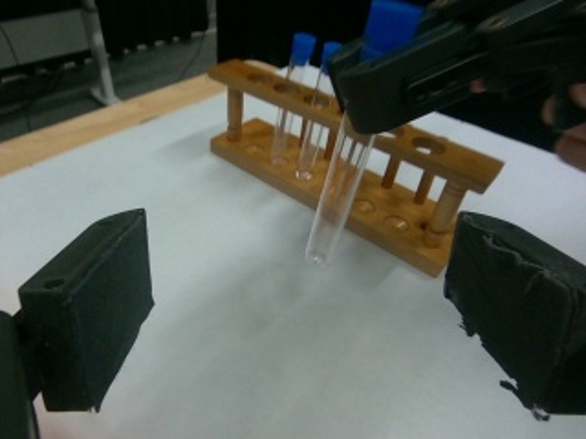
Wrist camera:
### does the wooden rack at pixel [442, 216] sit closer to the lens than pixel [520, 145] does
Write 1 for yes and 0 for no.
1

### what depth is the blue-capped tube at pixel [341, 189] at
It's 16.6 centimeters away.

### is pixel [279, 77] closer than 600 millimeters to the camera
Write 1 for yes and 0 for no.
1

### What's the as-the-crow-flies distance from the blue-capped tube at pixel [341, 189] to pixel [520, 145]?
Estimated: 38.4 centimeters.

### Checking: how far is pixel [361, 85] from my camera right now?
That's 12.8 centimeters.

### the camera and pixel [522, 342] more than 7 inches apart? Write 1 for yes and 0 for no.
0

